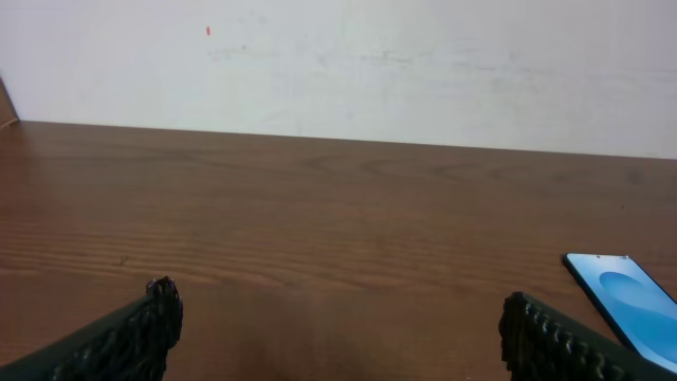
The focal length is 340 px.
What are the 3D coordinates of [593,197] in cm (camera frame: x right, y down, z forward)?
(36.7, 0.9, 49.4)

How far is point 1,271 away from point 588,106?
0.82m

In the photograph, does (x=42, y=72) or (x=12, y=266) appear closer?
(x=12, y=266)

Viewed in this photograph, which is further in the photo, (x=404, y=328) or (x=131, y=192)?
(x=131, y=192)

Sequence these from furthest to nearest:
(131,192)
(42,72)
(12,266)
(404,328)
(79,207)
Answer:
(42,72), (131,192), (79,207), (12,266), (404,328)

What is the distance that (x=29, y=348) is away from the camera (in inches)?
9.91

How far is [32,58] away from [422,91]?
25.03 inches

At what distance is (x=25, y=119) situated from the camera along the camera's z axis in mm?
600

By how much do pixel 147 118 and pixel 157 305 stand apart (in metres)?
0.61

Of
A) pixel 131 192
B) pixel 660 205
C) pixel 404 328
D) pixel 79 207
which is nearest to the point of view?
pixel 404 328

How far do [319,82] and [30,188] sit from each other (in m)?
0.42

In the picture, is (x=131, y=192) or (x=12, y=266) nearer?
(x=12, y=266)

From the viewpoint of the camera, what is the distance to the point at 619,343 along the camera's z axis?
28.6cm

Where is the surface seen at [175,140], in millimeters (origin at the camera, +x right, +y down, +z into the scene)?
(-278, -85, 575)

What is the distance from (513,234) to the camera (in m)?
0.41

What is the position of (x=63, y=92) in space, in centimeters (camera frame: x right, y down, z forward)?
(-46.8, -16.7, 57.5)

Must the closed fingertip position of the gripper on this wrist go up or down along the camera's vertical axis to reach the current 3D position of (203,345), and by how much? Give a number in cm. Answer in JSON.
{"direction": "down", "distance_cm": 8.5}

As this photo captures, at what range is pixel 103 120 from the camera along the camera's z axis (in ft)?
1.97

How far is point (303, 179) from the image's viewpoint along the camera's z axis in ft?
1.60

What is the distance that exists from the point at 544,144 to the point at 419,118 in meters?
0.24

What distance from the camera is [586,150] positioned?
63.0 centimetres

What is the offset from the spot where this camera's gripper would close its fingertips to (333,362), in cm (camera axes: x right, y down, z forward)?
(-0.4, 9.5, 16.3)

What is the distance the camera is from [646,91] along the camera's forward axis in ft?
1.89

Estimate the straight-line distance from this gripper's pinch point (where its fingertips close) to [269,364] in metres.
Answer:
0.19

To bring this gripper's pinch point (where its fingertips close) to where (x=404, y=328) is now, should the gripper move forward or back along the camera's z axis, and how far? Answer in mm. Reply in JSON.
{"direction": "forward", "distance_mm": 192}

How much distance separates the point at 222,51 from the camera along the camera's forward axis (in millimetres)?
540

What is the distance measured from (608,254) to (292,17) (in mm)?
519
